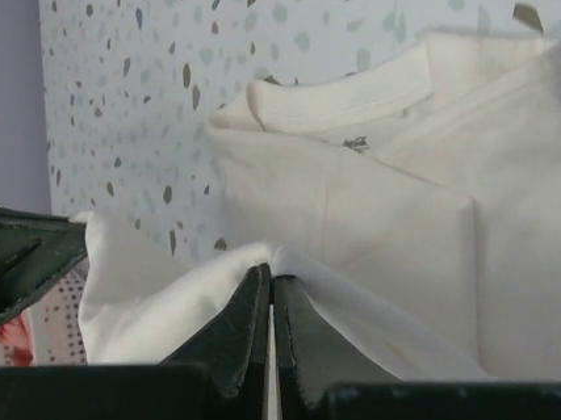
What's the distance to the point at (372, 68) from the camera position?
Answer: 29.2 centimeters
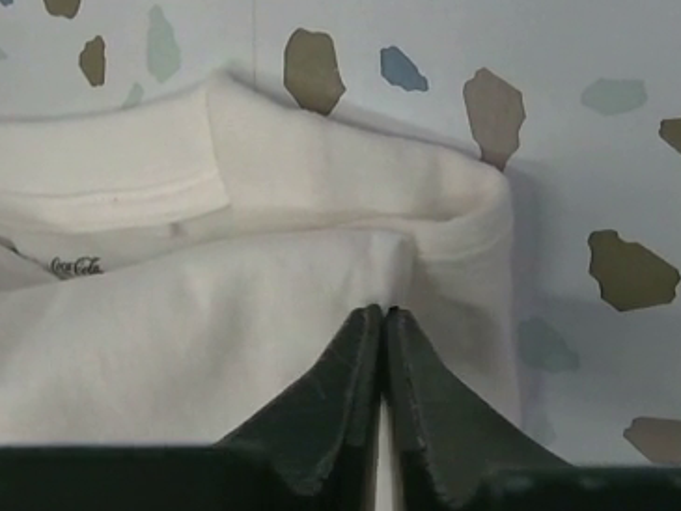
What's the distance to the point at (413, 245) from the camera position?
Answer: 14.6 centimeters
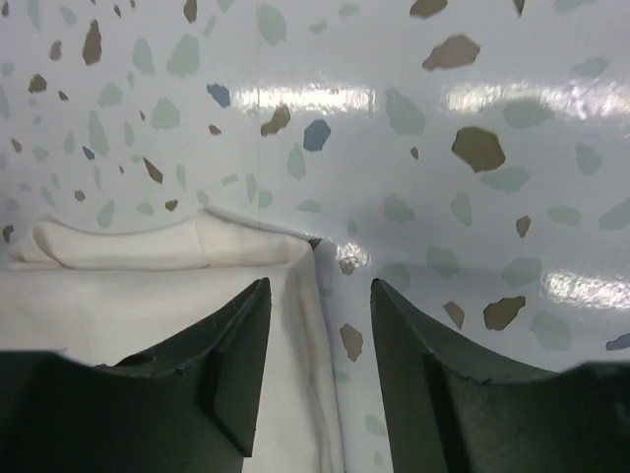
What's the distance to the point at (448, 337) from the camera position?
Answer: 8.9 centimeters
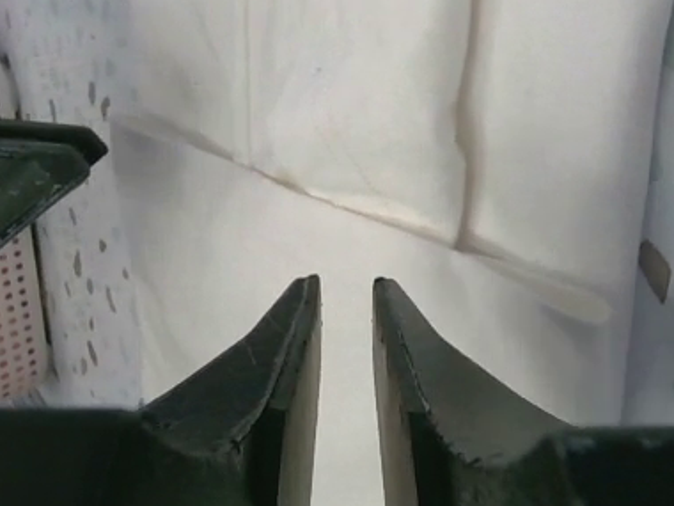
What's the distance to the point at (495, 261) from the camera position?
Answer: 18.6 centimeters
